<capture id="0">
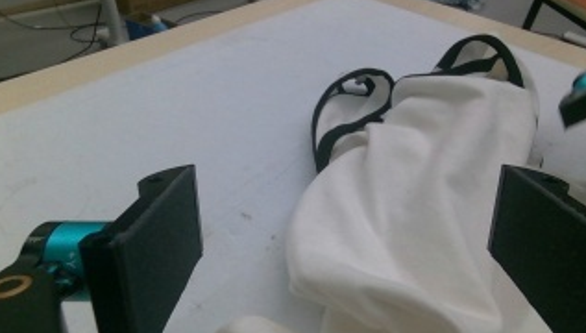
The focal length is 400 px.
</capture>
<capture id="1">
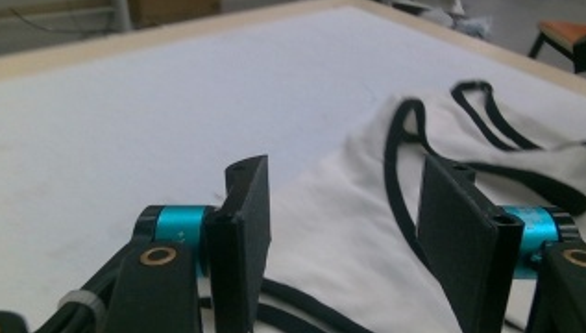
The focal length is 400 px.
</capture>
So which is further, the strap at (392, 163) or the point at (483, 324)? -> The strap at (392, 163) is more distant.
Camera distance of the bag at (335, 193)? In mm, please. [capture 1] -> Somewhere near 255 millimetres.
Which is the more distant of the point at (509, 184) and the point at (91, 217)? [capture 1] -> The point at (509, 184) is further.
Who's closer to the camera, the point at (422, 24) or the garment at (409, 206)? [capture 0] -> That's the garment at (409, 206).
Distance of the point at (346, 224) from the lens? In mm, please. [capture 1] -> That's 233 millimetres.
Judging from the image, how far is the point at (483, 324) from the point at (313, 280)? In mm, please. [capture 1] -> Around 127 millimetres.
